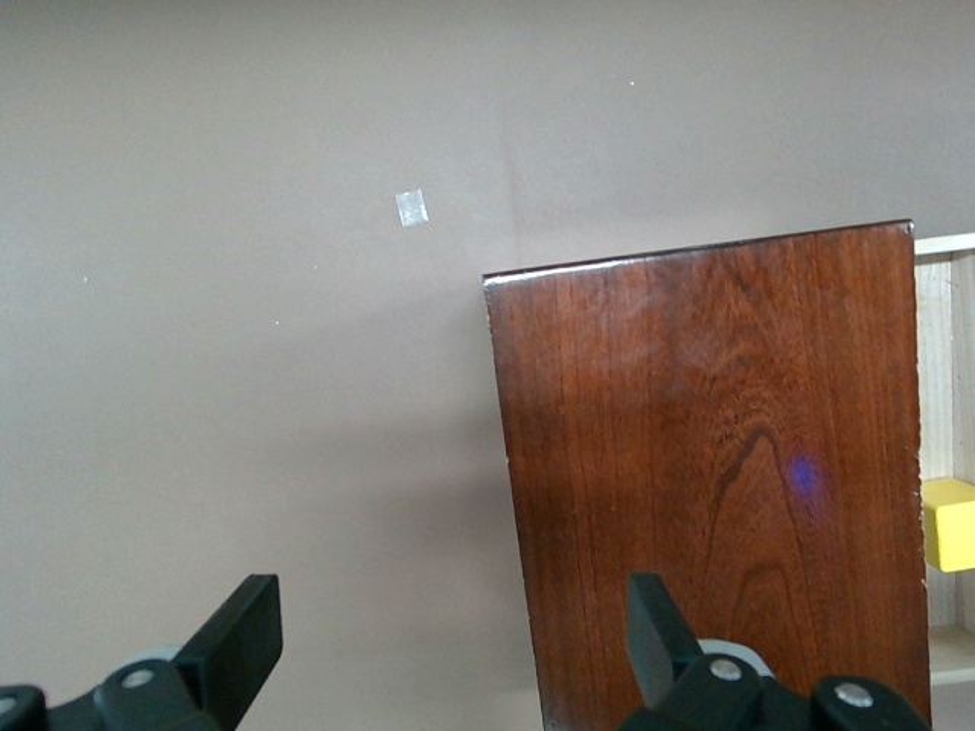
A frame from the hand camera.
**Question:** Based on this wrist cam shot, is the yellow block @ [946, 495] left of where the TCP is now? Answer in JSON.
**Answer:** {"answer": false}

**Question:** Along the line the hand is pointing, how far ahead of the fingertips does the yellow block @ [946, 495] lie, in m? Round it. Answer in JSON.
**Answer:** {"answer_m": 0.26}

